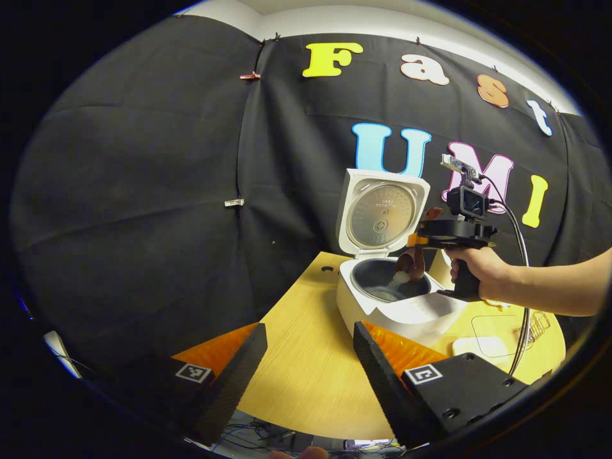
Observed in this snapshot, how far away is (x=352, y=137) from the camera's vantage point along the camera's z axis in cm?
75.1

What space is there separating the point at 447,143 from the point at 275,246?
975 mm

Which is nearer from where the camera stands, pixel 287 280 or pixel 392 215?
pixel 392 215

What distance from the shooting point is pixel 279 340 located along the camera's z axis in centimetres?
40.2

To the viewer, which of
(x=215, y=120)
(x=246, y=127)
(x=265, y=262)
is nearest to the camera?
(x=215, y=120)

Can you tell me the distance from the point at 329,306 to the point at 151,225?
2.069 feet

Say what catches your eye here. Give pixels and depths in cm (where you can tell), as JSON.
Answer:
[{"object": "counter", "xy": [307, 377], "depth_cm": 30.0}, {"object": "open rice cooker", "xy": [393, 299]}, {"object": "wooden spoon", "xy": [410, 262], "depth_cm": 41.7}]

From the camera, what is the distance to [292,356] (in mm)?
356

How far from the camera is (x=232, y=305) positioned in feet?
3.14

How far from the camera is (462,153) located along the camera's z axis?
60.9 cm

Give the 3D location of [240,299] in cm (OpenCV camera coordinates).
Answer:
(-36.3, 43.0, 101.5)

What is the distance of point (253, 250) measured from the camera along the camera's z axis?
994mm

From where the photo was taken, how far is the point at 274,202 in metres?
0.93

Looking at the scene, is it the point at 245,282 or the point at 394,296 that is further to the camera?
the point at 245,282

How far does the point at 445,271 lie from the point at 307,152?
73.7 cm

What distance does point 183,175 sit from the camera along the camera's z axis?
608 mm

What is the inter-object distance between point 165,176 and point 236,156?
0.38 m

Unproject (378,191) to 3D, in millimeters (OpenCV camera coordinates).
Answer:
(171, -102, 450)
